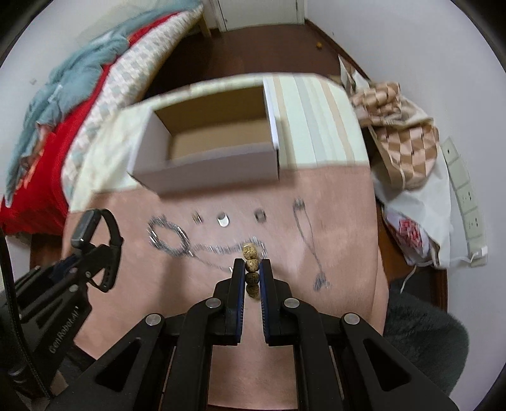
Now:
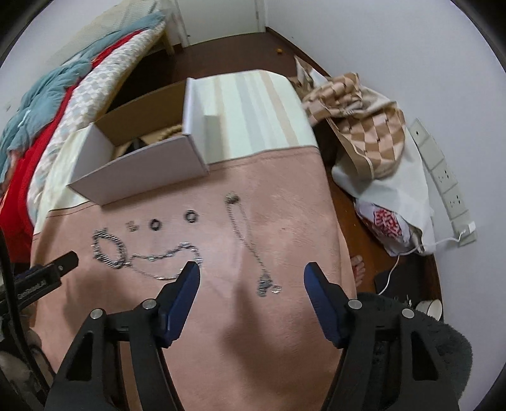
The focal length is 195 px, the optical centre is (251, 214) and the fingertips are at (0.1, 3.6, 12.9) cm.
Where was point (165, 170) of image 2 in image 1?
[240, 171]
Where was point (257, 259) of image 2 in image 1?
[316, 260]
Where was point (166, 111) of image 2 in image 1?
[233, 106]
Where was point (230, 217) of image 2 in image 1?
[296, 220]
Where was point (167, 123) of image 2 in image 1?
[232, 119]
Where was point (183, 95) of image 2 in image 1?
[263, 101]
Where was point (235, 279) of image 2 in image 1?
[296, 275]
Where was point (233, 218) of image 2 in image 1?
[299, 222]
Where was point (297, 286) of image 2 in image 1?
[346, 285]
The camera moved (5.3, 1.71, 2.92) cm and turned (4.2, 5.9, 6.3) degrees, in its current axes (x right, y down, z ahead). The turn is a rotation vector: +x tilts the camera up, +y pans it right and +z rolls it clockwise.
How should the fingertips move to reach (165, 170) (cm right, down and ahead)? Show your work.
Same point in image 1: (240, 171)
Lens distortion: too large to triangulate
Depth by eye ~ 19.7 cm
Right of the camera ~ -9.5 cm
Down from the camera ~ -4.9 cm
Offset = (right, down, depth) - fingertips = (-9.5, -4.9, 19.7) - (0.1, 3.6, 12.9) = (-9.6, -8.5, 6.8) cm
Would the fingertips close on that exact spot? no
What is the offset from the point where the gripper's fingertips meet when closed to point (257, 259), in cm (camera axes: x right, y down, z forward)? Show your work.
Same point in image 1: (316, 260)
Lens distortion: too large to triangulate
Depth by eye ~ 18.5 cm
Right of the camera = (x - centre x) * depth / focal length = (257 - 251) * 18.5 / 195 = 0.6 cm
Down from the camera = (y - centre y) * depth / focal length = (259 - 214) * 18.5 / 195 = 4.3 cm
Offset = (right, down, depth) - fingertips = (0.6, 4.3, 18.5) - (0.1, 3.6, 12.9) = (0.5, 0.7, 5.6) cm
Would the fingertips close on that exact spot? no
